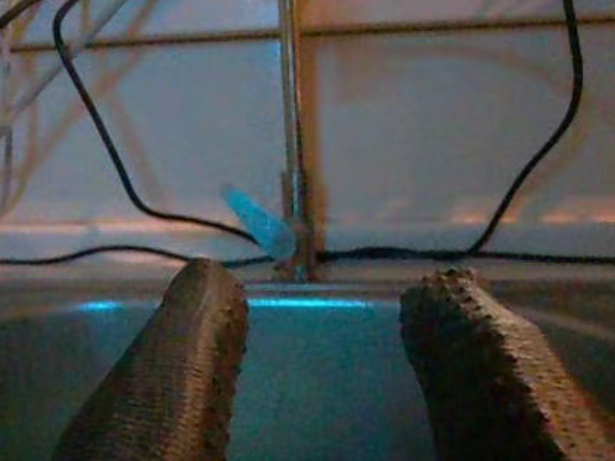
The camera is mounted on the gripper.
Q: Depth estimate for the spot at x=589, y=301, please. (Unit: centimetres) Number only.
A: 42.4
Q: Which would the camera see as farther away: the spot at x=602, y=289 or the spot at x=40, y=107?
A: spot at x=40, y=107
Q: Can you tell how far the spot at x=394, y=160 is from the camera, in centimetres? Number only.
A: 51.5
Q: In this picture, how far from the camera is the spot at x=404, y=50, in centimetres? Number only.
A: 48.3
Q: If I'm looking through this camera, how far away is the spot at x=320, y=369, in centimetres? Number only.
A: 46.0
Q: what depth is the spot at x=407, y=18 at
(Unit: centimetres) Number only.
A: 46.2
